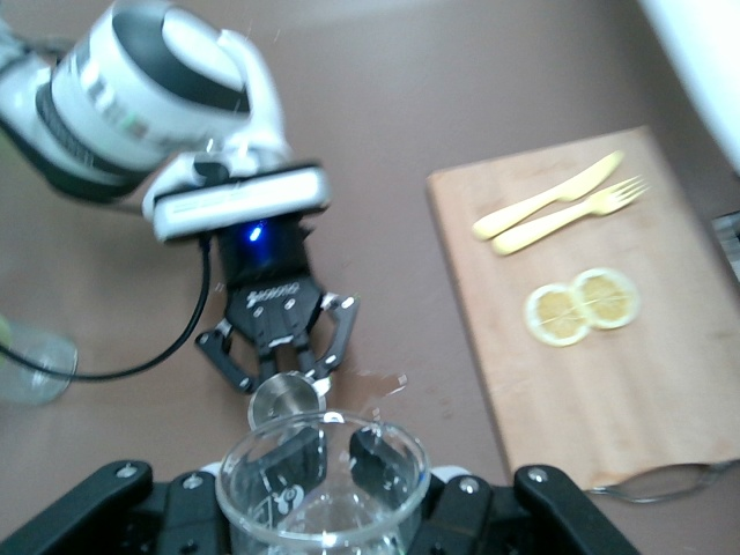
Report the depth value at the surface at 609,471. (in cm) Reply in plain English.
It's 36.6cm away.
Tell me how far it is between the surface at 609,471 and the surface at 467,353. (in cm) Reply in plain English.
About 15.1cm, straight-line.
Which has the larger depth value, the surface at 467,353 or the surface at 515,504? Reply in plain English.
The surface at 467,353 is further away.
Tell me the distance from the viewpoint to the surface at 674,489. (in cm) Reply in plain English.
Looks like 37.0cm.
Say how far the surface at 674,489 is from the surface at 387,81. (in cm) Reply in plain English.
The distance is about 52.5cm.
